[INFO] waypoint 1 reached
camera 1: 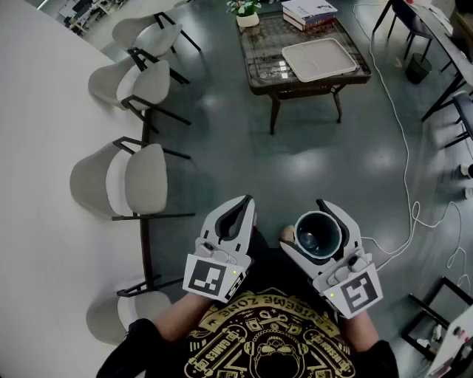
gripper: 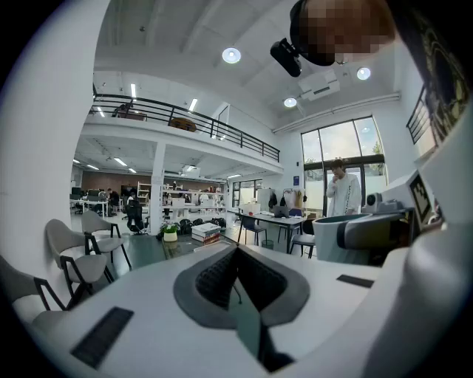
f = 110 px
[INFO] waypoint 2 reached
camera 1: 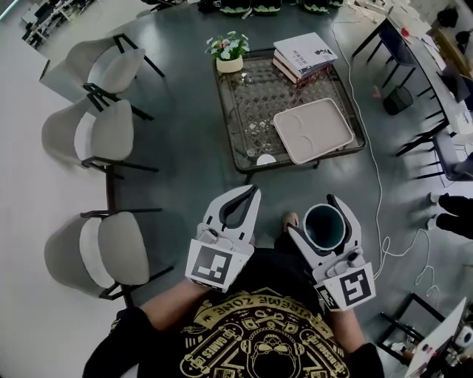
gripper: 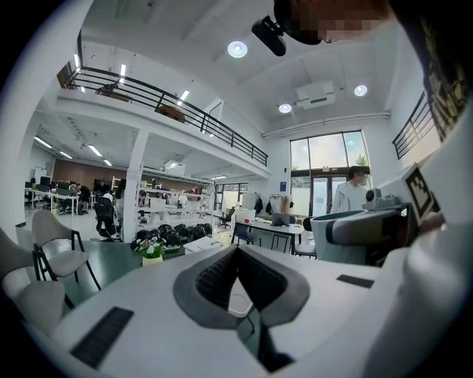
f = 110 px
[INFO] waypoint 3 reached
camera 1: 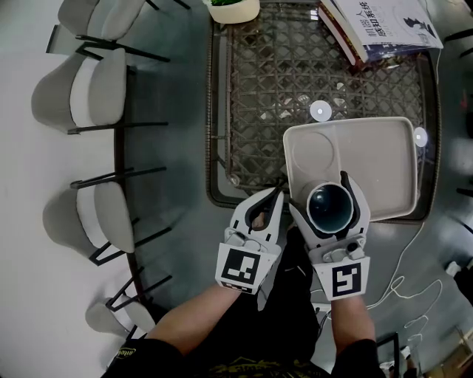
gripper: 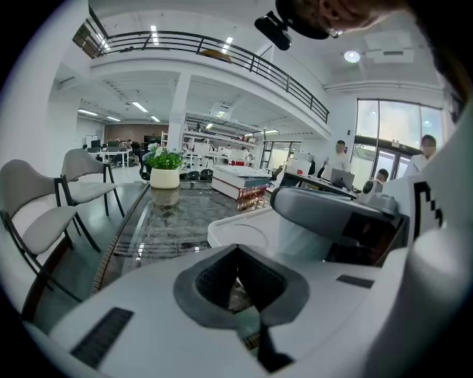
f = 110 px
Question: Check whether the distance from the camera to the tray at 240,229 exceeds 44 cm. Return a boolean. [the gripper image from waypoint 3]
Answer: false

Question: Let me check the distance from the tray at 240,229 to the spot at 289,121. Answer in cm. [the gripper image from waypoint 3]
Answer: 479

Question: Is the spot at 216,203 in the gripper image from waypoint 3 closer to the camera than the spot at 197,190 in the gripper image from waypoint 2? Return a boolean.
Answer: true

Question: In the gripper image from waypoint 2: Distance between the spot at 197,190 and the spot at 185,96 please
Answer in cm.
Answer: 434

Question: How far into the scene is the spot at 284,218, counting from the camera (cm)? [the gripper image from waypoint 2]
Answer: 169

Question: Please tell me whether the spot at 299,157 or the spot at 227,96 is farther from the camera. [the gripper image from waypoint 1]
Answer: spot at 299,157

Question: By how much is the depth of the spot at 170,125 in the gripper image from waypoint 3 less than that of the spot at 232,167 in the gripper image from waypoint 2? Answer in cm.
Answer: 325

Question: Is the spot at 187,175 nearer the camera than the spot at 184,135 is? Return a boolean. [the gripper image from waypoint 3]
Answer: true

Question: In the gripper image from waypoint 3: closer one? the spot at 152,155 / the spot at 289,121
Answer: spot at 152,155

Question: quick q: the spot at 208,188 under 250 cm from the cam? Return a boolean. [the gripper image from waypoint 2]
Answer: false

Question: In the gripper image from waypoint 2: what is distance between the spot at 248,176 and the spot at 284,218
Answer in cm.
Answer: 455

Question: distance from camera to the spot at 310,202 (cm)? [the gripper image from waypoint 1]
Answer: 440

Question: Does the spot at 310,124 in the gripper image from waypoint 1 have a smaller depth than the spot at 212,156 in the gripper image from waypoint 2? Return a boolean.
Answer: false

